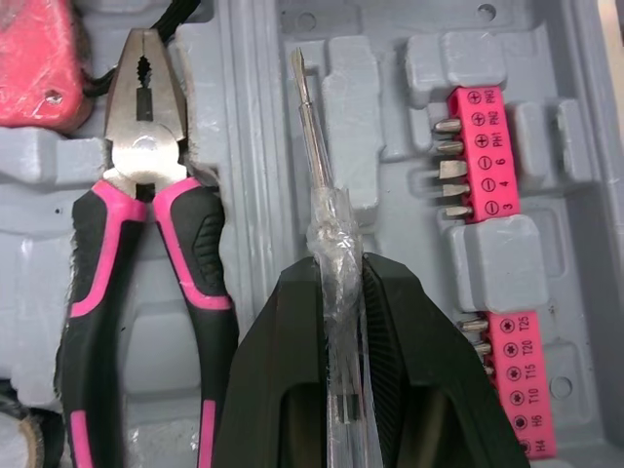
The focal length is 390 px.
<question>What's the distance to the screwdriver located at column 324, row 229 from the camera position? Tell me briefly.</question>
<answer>The depth is 9.8cm.</answer>
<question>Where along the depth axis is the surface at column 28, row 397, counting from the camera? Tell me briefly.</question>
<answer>Looks like 11.9cm.</answer>
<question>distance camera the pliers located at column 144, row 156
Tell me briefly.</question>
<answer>Depth: 12.6cm.</answer>
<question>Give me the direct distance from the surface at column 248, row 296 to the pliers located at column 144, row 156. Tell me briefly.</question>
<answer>Close to 5.8cm.</answer>
